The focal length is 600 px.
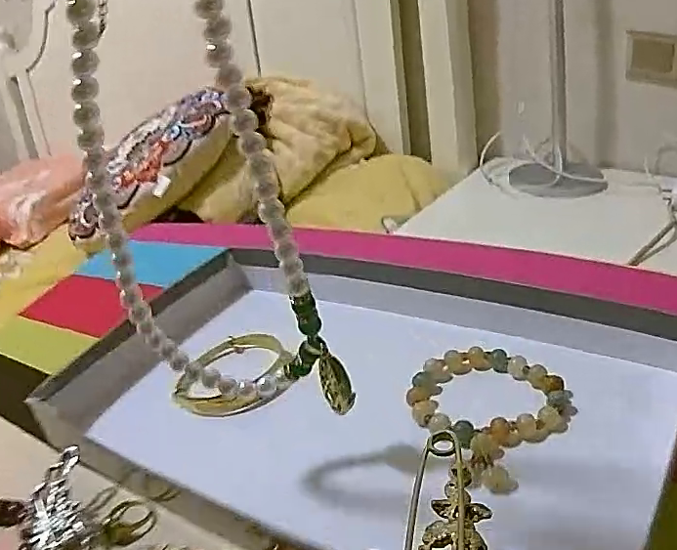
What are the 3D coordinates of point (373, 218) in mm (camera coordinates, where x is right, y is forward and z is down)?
(50, 894, -85)

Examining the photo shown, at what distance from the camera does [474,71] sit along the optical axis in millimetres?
1021

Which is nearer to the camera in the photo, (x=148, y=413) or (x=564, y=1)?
(x=148, y=413)

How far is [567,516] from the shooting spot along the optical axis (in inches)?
7.57

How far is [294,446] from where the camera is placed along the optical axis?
0.26 meters

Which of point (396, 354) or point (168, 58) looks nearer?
point (396, 354)

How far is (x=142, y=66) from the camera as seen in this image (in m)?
1.39

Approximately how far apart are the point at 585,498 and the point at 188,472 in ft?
0.56

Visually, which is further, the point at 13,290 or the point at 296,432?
the point at 13,290

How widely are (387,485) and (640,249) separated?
562 mm

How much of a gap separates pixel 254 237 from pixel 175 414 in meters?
0.22

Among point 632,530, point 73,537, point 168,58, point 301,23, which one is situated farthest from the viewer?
point 168,58

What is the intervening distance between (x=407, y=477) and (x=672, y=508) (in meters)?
0.10

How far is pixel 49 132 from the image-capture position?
1734mm

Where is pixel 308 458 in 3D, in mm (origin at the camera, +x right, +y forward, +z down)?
(-14, 247, 77)

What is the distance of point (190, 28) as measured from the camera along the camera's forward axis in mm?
1257

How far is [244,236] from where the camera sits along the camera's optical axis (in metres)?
0.50

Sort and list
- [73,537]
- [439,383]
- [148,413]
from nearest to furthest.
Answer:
[73,537], [439,383], [148,413]

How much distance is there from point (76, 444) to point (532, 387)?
21.8cm

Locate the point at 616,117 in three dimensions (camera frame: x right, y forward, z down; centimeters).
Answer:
(44.5, 91.2, -28.5)

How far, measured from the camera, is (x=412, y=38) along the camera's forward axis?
40.34 inches

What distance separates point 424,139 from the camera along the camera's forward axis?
1108mm

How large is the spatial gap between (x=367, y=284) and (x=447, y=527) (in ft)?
0.73
